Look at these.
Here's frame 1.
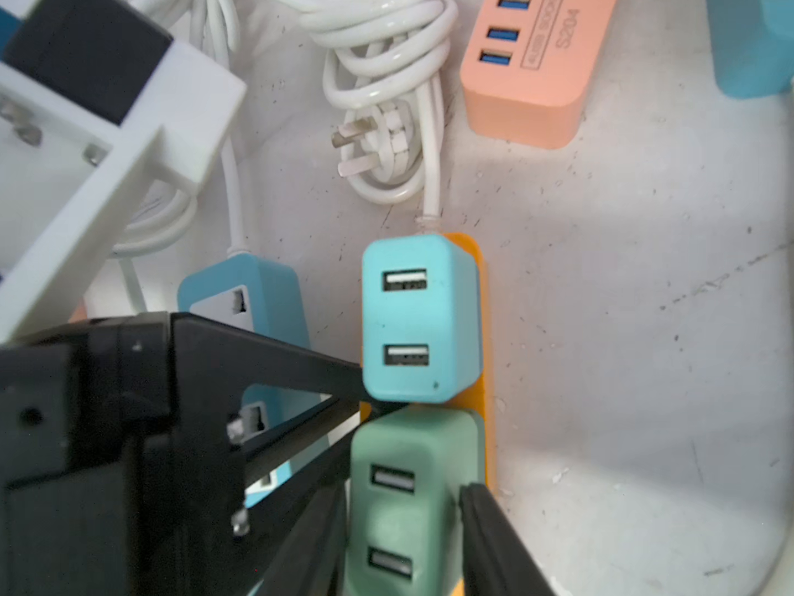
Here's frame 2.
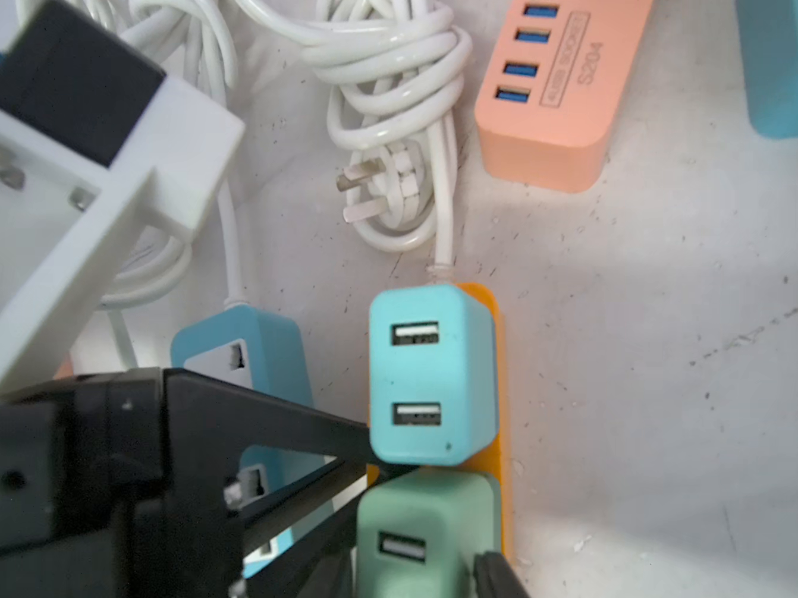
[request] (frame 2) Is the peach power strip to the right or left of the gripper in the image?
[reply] Right
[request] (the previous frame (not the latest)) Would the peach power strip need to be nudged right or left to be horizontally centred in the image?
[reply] Left
